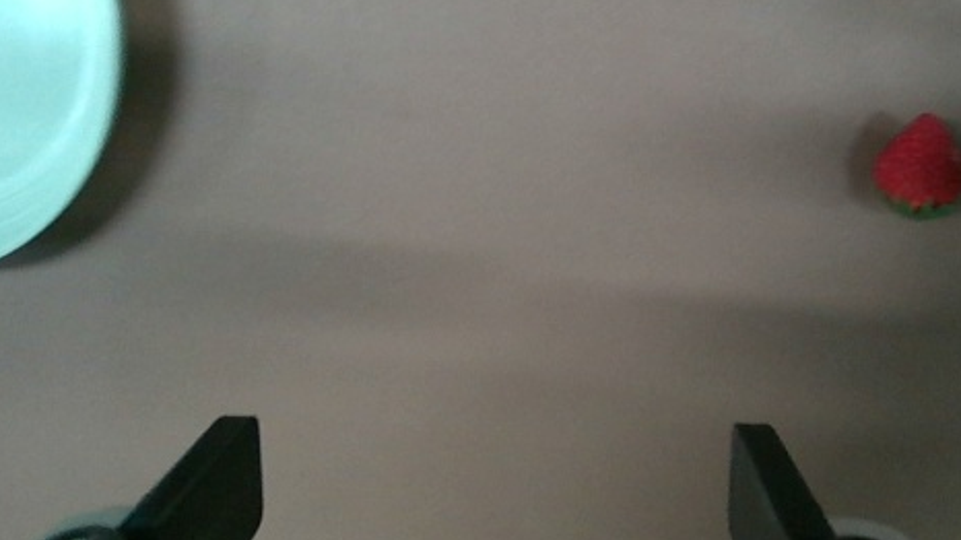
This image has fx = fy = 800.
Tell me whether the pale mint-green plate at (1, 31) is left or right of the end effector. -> left
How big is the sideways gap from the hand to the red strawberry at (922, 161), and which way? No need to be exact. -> 6 inches to the right
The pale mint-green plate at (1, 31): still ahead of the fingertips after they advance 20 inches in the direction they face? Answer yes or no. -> no
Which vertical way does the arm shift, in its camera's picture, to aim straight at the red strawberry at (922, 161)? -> up
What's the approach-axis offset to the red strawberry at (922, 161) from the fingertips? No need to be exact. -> 5 inches
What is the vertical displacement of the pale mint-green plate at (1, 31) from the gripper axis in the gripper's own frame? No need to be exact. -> 4 inches up
